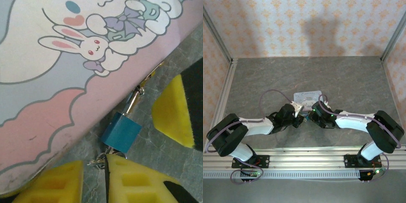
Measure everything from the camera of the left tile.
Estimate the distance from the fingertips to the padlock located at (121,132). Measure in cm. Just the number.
3.5
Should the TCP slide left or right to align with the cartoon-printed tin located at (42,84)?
left
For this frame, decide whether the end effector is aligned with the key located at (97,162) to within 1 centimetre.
nope
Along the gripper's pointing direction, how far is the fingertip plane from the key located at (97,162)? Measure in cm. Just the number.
2.5
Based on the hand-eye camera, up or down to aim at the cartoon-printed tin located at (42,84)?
up
